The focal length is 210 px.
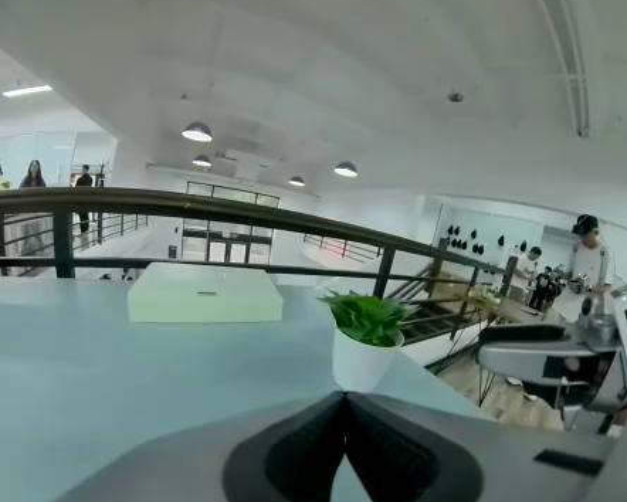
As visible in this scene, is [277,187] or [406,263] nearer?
[406,263]

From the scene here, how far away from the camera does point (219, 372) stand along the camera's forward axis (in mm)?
278

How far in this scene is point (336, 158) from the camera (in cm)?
629.5

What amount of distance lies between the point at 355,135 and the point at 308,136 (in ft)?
4.090

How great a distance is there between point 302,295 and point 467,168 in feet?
13.546

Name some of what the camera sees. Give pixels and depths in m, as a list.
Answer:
- potted plant [366, 342]: 0.271 m

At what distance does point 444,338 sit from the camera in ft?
6.358

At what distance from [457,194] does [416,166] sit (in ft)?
4.005

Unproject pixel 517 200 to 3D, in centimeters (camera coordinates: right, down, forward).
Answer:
(307.8, -91.7, 245.9)

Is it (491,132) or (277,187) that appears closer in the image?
(491,132)

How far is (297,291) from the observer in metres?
0.711

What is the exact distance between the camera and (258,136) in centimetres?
572.3

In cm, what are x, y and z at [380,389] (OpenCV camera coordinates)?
(10.5, 22.0, 28.4)

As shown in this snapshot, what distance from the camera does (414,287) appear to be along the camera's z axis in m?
3.550

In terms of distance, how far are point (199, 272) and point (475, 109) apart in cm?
437.4

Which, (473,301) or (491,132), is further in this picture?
(491,132)

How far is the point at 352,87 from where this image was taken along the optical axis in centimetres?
334.9

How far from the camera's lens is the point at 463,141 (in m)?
3.283
